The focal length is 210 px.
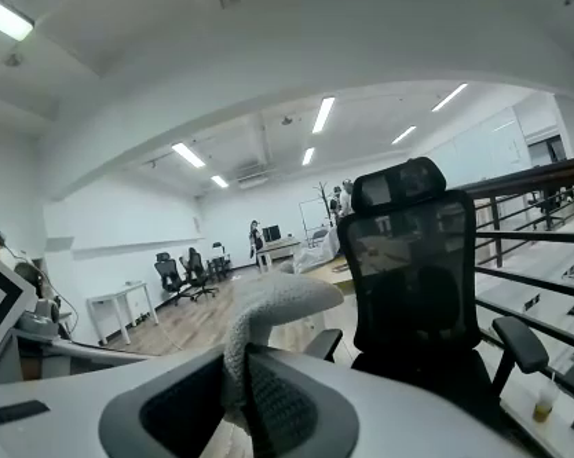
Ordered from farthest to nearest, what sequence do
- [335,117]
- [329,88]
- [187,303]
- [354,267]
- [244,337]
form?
[335,117], [187,303], [329,88], [354,267], [244,337]

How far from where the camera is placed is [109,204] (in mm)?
2656

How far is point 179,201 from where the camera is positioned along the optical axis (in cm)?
497.8

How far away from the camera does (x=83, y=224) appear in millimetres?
2054

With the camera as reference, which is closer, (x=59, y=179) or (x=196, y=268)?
(x=59, y=179)

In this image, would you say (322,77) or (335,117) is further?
(335,117)

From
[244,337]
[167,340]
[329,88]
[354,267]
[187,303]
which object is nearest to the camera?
[244,337]

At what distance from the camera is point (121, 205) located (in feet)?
9.671

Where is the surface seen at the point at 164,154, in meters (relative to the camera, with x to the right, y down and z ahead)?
(-2.301, -1.499, 3.456)

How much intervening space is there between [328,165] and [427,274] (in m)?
5.362

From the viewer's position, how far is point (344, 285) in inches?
33.44

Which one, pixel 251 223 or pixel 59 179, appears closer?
pixel 59 179

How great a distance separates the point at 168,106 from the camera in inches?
60.55

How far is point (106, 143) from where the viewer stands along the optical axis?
4.930ft

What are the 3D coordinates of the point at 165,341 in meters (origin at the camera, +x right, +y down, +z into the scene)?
(-1.455, 1.415, 2.061)

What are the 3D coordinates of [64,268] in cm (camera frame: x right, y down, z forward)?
(-273.8, 46.5, 163.1)

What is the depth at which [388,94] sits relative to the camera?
3705 millimetres

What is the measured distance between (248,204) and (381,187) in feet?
16.127

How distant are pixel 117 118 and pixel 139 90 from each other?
1.197 ft

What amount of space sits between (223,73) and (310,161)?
13.934 ft

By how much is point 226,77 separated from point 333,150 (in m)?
4.477

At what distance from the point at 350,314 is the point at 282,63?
2462 millimetres

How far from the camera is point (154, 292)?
11.440ft
